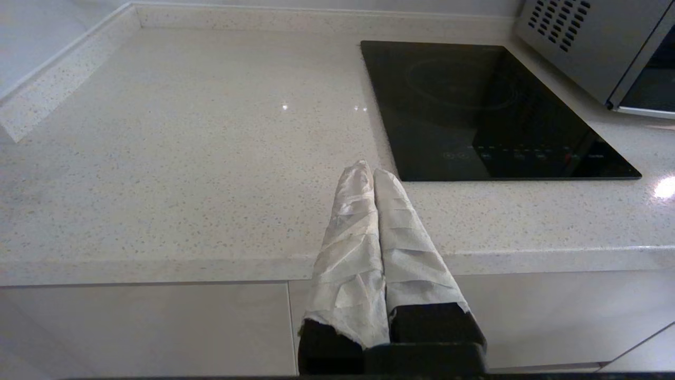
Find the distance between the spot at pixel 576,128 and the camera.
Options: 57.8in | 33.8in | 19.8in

19.8in

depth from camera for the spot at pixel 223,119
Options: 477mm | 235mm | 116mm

477mm

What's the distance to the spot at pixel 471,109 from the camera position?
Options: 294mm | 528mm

528mm

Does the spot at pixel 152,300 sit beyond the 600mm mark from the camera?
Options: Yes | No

No

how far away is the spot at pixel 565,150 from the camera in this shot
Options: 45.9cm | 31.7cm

45.9cm

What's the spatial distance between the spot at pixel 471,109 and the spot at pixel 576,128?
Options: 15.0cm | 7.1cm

15.0cm

